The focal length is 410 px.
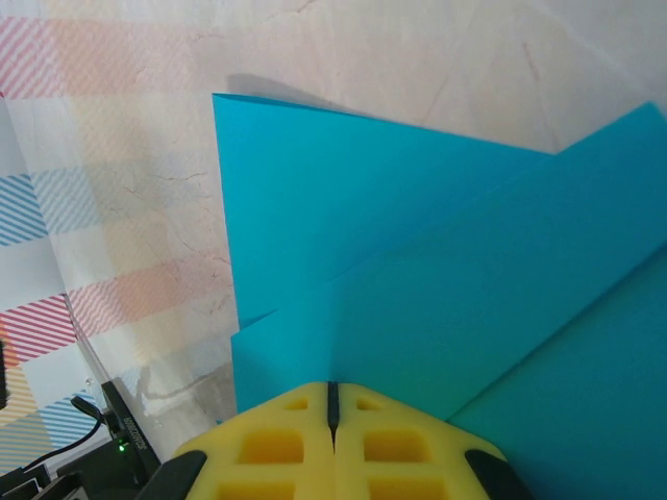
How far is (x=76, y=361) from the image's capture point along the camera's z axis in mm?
619

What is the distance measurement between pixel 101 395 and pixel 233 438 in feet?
1.73

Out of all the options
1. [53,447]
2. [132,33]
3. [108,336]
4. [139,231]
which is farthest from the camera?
[53,447]

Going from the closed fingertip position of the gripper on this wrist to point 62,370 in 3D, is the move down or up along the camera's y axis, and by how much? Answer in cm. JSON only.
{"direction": "down", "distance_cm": 14.3}

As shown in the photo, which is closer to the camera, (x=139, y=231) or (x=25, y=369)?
(x=139, y=231)

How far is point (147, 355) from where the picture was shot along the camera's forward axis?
0.822 feet

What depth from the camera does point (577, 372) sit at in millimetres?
51

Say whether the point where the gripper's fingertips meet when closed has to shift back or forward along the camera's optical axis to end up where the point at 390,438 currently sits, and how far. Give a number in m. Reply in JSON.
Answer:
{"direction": "back", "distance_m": 0.023}

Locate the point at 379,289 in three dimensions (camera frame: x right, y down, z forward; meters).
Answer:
(0.009, 0.007, 0.071)

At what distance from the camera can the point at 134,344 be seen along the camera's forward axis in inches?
10.59

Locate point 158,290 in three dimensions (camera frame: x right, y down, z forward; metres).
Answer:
(-0.077, 0.018, 0.186)

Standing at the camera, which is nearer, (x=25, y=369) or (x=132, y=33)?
(x=132, y=33)

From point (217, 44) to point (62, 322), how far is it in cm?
63.2

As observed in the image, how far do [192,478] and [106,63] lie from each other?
0.501 feet

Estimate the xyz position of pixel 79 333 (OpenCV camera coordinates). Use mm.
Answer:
(-336, 111, 548)

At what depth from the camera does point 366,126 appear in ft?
0.21

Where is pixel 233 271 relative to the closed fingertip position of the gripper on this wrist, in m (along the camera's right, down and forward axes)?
(-0.027, -0.030, 0.017)

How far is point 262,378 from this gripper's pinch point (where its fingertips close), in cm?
3.2

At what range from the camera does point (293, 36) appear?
72mm

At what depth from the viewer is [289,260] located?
0.296 ft

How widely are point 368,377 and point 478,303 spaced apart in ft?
0.11

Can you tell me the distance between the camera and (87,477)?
0.34 m

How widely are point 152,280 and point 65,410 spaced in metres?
0.60

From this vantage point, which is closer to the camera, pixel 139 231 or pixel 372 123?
pixel 372 123

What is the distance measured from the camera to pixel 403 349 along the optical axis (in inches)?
2.83

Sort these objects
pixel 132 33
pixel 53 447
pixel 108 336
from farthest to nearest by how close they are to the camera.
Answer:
pixel 53 447
pixel 108 336
pixel 132 33
